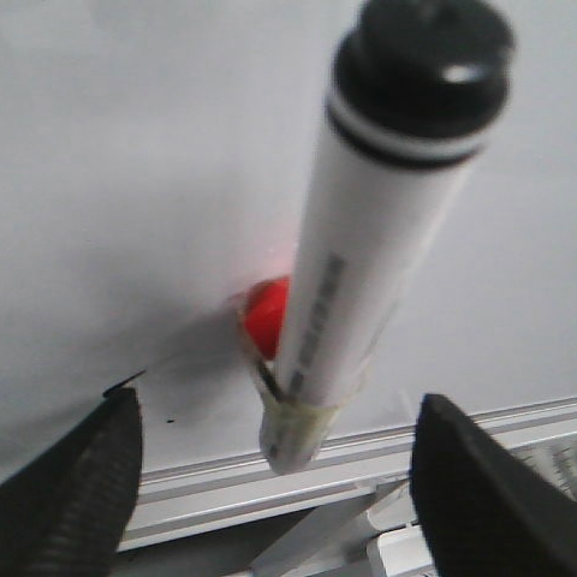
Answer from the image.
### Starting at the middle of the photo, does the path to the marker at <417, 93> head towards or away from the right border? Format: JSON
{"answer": "towards"}

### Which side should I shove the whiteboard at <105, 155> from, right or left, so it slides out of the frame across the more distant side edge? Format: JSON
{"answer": "left"}

